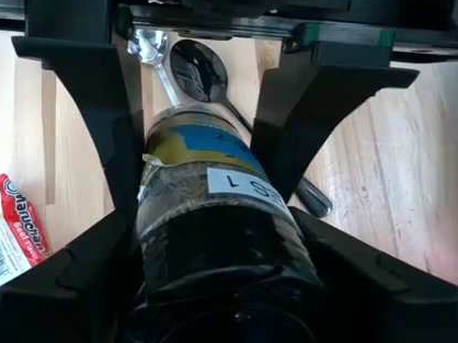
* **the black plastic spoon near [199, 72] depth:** 275 mm
